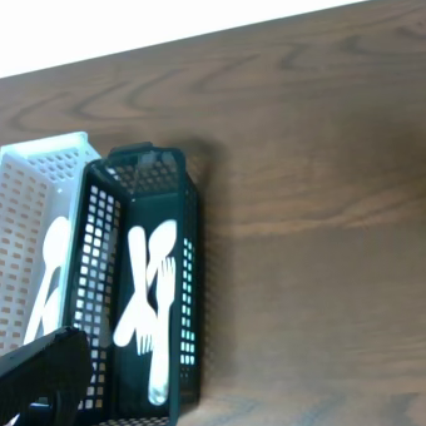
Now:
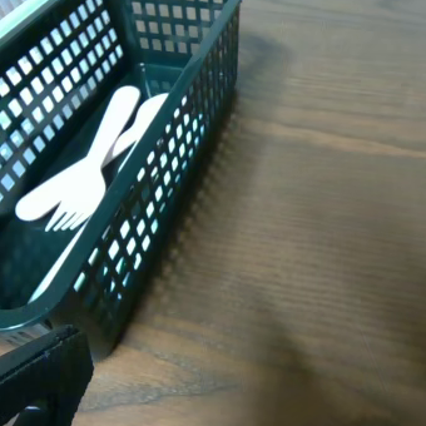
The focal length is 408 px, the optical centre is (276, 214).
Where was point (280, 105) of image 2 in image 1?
[232, 206]
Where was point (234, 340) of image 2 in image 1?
[253, 380]
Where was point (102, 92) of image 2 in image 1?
[119, 240]
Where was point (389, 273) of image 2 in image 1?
[322, 317]
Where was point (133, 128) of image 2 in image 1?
[151, 260]
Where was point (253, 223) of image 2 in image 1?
[242, 306]
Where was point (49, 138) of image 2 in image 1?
[109, 291]
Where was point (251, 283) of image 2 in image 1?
[252, 346]
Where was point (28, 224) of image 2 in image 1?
[124, 348]
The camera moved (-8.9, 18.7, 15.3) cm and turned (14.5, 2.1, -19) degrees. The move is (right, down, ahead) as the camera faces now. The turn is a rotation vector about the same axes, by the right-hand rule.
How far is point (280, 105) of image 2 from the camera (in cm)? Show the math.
Match in image 1: (232, 206)
Lens distortion: small
Without the rotation = (232, 206) rotated by (-14.5, -2.1, 19) degrees = (204, 292)
Parallax in y = 292 - 105 = 187 px
Pixels from centre = 292 - 214 = 78 px
Depth = (focal length × move down - pixels from centre × move ahead) / parallax = (408 × 18.7 - 78 × 15.3) / 187 = (7629.6 - 1193.4) / 187 = 6436.2 / 187 = 34.4 cm
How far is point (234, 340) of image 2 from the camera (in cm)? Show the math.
Match in image 1: (253, 380)
Lens distortion: small
Without the rotation = (253, 380) rotated by (-14.5, -2.1, 19) degrees = (154, 494)
Parallax in y = 494 - 340 = 154 px
Pixels from centre = 494 - 214 = 280 px
Depth = (focal length × move down - pixels from centre × move ahead) / parallax = (408 × 18.7 - 280 × 15.3) / 154 = (7629.6 - 4284) / 154 = 3345.6 / 154 = 21.7 cm
